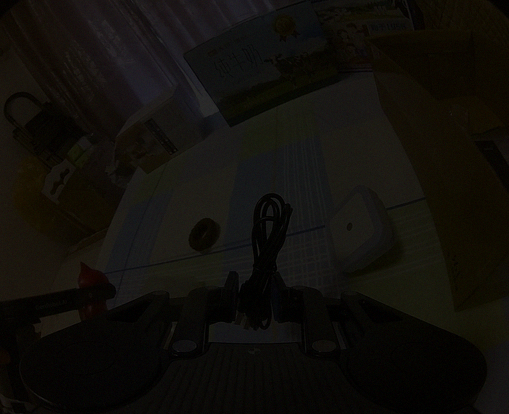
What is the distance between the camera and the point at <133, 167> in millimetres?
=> 1039 millimeters
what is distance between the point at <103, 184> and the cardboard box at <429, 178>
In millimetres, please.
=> 1263 millimeters
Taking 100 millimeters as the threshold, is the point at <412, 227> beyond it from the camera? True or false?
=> True
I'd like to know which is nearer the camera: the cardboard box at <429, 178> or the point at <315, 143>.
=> The cardboard box at <429, 178>
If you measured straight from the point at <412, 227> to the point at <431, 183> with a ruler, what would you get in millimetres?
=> 49 millimeters
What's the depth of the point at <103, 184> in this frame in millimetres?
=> 1024 millimeters
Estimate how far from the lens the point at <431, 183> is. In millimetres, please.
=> 176 millimeters
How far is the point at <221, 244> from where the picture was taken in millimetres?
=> 310 millimeters
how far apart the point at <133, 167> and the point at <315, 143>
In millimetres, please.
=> 987 millimeters
